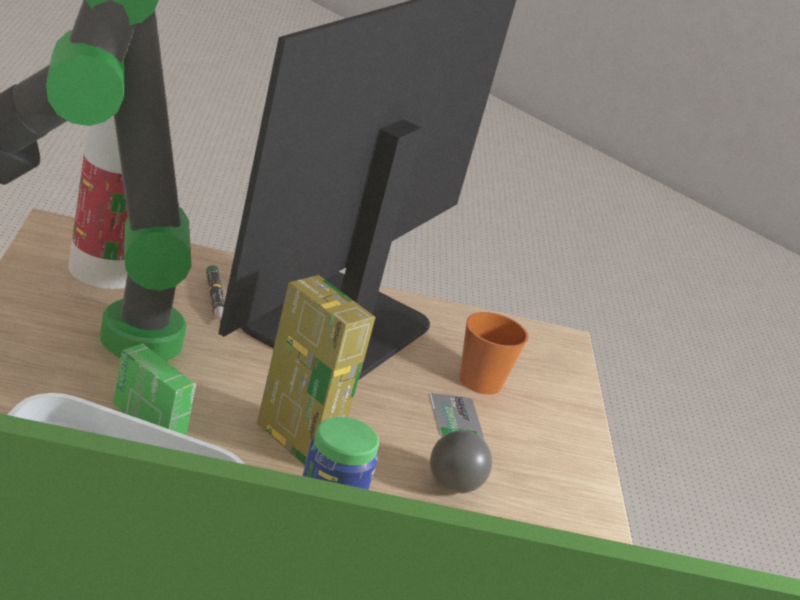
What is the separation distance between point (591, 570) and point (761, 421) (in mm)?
2528

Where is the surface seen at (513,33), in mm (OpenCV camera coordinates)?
(420, -985, 4917)

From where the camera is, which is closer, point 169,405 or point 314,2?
point 169,405

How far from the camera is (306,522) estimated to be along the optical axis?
965 mm

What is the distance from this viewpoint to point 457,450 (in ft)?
4.552

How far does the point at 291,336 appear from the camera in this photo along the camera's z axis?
1.373m

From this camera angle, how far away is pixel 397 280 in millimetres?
3571

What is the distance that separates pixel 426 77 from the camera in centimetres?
155.8

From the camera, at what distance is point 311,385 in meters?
1.366

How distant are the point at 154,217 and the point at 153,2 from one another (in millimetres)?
240

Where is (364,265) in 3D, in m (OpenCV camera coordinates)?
(-0.042, -0.041, 1.579)

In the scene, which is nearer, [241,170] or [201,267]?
[201,267]

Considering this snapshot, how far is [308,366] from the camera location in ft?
4.473

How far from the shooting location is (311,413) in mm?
1375

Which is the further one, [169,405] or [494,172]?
[494,172]

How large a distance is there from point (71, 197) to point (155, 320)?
7.075 feet

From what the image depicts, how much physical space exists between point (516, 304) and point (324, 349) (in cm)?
230.9
